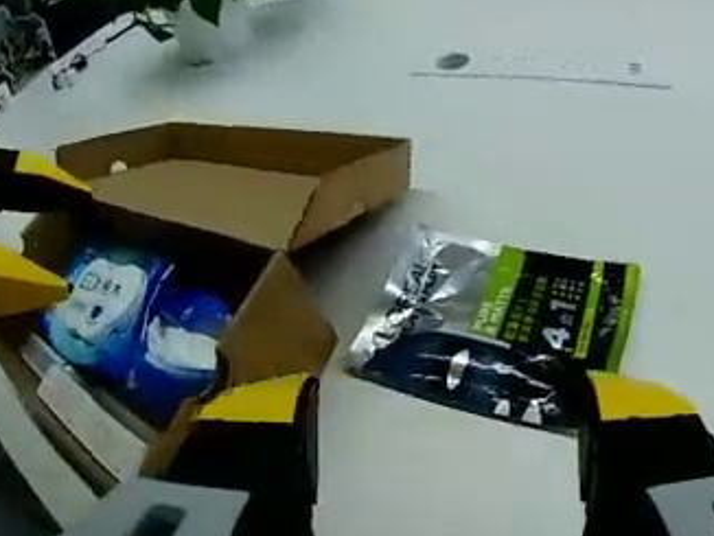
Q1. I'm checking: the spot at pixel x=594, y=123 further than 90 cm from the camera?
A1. No

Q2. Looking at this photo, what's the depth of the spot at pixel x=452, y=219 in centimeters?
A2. 33.7

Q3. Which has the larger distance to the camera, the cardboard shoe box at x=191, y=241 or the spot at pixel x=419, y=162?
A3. spot at pixel x=419, y=162

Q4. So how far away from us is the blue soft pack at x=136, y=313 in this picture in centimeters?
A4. 30.9

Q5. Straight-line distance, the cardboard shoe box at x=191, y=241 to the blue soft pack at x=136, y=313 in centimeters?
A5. 7.9

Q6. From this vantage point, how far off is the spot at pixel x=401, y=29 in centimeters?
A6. 59.3

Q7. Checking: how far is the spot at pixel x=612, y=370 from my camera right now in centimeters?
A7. 22.5

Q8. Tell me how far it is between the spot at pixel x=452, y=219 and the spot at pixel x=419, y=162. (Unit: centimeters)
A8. 7.9

